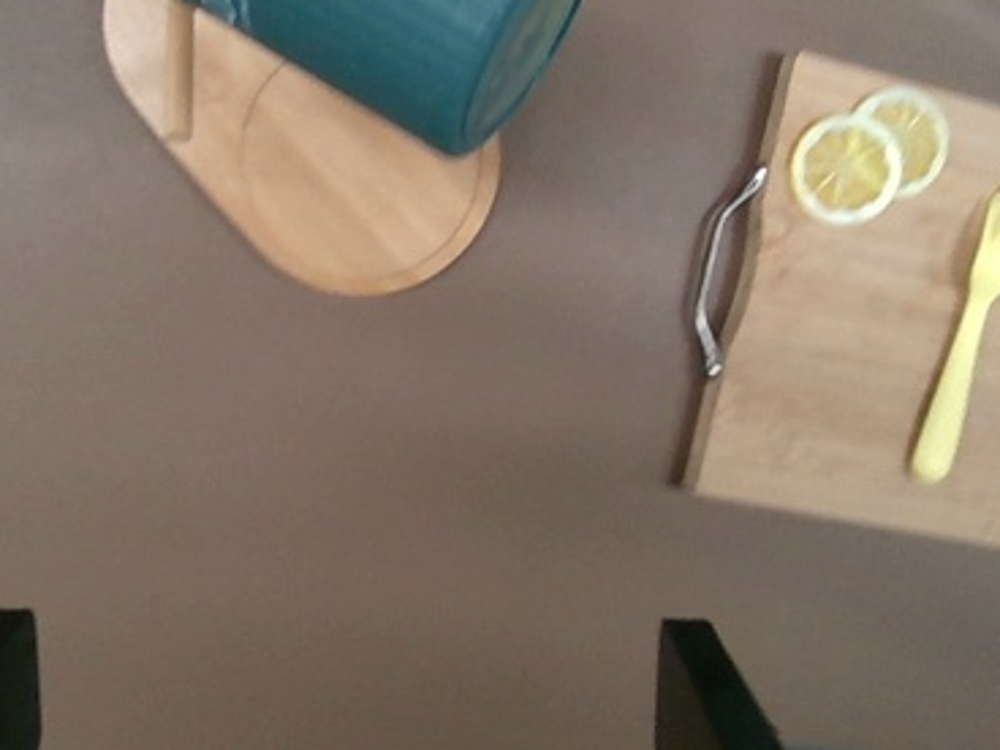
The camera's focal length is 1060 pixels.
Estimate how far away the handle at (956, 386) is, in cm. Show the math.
Actual size ≈ 10.5 cm
Edges: (925, 482), (986, 299)
Size in the image = √((986 - 925)² + (482 - 299)²) = 193 px
Distance from the camera = focal length · actual size / size in the image = 1060 · 10.5 / 193 = 57.7 cm
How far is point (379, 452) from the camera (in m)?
0.54
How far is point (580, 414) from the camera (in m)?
0.56
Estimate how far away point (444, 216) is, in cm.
52.8
